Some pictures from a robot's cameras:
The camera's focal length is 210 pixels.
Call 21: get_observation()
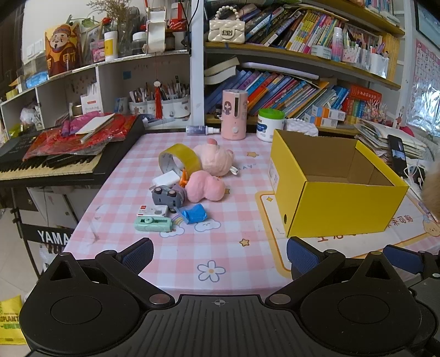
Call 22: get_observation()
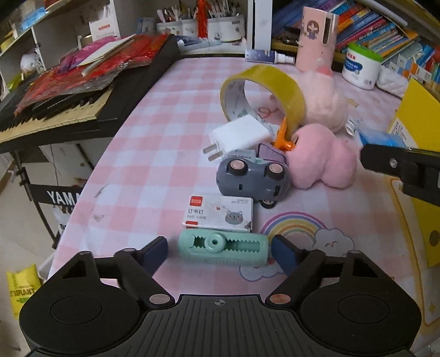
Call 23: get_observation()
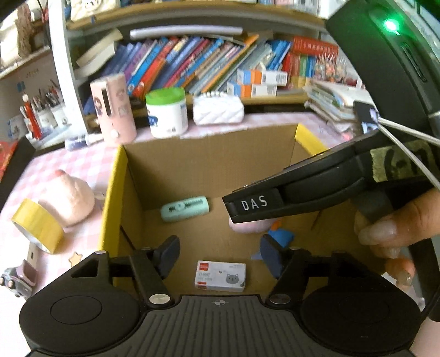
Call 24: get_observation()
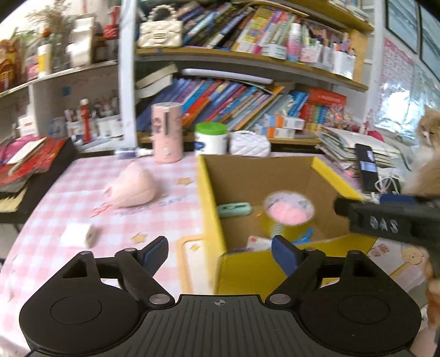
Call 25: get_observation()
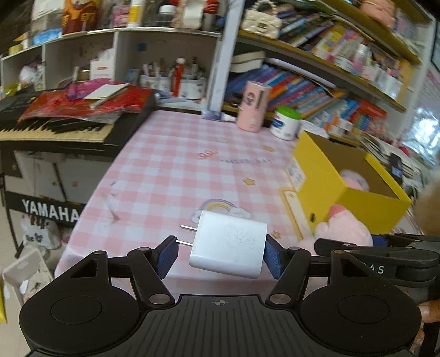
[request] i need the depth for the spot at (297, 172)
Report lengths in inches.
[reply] 17.4 inches
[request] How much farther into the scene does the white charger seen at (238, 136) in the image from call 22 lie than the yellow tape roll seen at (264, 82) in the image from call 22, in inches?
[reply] 1.0 inches
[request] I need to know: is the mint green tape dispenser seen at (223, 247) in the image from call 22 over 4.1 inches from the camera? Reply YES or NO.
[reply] YES
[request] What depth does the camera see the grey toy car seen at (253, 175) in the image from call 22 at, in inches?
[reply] 6.1 inches
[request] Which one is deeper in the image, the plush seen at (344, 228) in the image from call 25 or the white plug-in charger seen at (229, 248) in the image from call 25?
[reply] the plush
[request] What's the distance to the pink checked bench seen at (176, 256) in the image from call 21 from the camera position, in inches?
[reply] 11.8 inches
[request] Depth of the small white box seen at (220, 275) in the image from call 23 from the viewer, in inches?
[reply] 8.3 inches
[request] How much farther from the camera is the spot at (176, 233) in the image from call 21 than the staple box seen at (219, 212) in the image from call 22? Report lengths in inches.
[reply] 6.9 inches
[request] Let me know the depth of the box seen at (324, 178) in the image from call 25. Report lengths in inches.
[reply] 13.1 inches
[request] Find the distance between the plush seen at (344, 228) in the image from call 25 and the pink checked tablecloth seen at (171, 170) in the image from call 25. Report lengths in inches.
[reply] 13.1 inches
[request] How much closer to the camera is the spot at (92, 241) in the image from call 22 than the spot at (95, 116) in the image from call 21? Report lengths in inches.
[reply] 20.2 inches
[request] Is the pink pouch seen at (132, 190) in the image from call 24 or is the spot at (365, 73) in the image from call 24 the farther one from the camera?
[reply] the spot at (365, 73) in the image from call 24
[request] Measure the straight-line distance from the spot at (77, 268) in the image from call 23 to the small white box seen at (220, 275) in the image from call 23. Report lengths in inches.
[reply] 6.5 inches
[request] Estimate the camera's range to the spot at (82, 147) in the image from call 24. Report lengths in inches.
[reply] 24.4 inches
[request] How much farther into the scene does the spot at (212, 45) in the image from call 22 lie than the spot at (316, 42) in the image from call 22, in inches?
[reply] 7.9 inches
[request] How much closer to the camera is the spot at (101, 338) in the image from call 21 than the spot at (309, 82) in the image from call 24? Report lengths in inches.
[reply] 29.7 inches
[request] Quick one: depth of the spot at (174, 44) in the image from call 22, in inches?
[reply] 16.7 inches
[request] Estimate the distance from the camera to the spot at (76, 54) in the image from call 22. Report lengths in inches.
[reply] 14.9 inches
